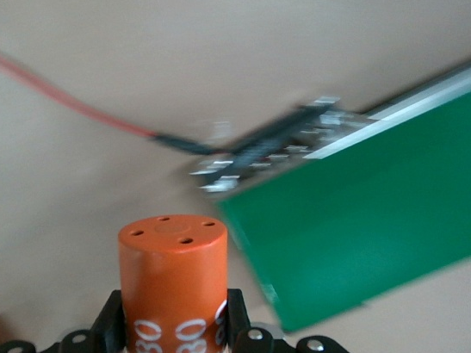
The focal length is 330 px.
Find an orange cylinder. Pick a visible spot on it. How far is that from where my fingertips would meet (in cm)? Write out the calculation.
Where the fingertips would meet: pixel (177, 307), depth ~ 16.4 cm
Orange cylinder: pixel (173, 254), depth ~ 11.8 cm
Ahead = object depth - fingertip depth = 11.8 - 16.4 = -4.6 cm
Right of the fingertips ~ 0.2 cm
Down from the fingertips ~ -3.6 cm
Distance = sqrt(ahead**2 + right**2 + down**2) = sqrt((-4.6)**2 + 0.2**2 + (-3.6)**2) = 5.8 cm
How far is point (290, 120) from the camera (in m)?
0.27
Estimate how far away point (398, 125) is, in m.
0.24
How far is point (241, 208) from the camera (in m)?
0.26
